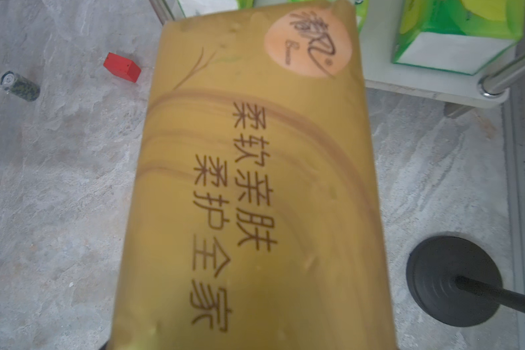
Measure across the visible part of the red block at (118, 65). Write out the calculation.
Physical size ~ 7.0 cm
Edges: (105, 60), (139, 74)
Apparent size = sqrt((139 - 105)**2 + (74 - 60)**2) = 37 px
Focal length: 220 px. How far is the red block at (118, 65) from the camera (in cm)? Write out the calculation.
Depth = focal length * physical size / apparent size = 220 * 7.0 / 37 = 41.6 cm
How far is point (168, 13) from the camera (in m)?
0.34
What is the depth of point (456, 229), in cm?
32.6
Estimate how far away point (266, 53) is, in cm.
7.9
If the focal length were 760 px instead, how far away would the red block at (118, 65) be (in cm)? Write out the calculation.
Depth = focal length * physical size / apparent size = 760 * 7.0 / 37 = 143.8 cm
